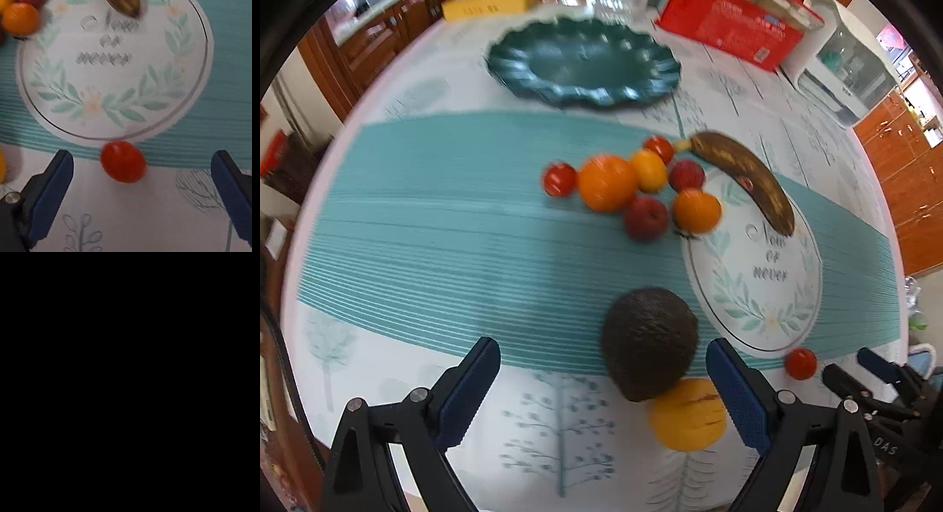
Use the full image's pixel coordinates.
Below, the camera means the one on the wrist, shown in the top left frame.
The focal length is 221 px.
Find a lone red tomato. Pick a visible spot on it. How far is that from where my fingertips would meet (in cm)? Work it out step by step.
Where the fingertips would meet: at (144, 154), depth ≈ 12.9 cm
Lone red tomato: at (123, 161), depth ≈ 15.4 cm
Forward = object depth − fingertip depth = 15.4 − 12.9 = 2.5 cm
Right of the fingertips ≈ -1.4 cm
Down from the fingertips ≈ 1.3 cm
Distance = √(forward² + right² + down²) = √(2.5² + (-1.4)² + 1.3²) = 3.1 cm
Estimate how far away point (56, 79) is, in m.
0.201
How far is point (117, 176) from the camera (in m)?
0.155
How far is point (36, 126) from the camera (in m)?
0.190
